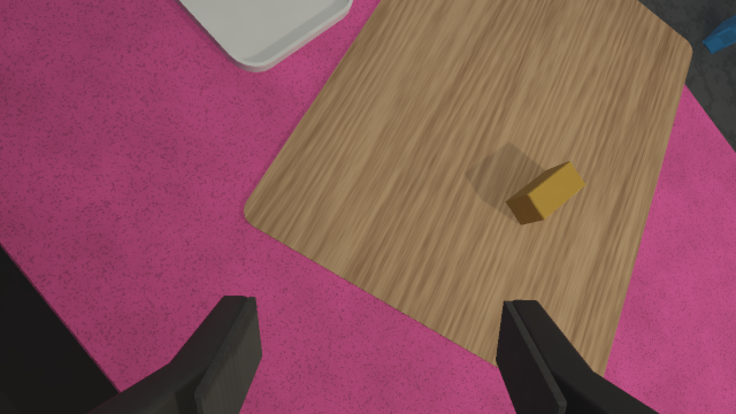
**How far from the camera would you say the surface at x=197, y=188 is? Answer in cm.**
33.7 centimeters

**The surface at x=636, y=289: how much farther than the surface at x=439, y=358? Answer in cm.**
8.6 centimeters

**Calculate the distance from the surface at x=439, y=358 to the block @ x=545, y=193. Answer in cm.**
19.5 centimeters

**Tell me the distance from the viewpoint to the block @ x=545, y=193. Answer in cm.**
39.6 centimeters

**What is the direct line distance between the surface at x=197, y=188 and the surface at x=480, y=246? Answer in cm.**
27.8 centimeters

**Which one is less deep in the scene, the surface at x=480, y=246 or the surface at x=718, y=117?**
The surface at x=480, y=246

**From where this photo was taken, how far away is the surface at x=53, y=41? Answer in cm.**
32.7 centimeters

